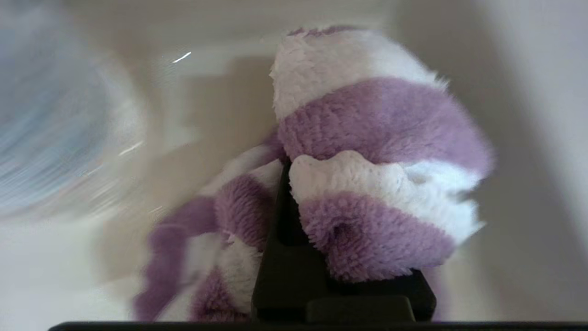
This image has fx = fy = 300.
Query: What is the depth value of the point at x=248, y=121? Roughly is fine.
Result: 165 mm
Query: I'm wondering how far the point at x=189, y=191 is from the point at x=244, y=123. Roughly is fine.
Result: 46 mm
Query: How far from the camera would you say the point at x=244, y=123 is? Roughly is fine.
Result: 164 mm
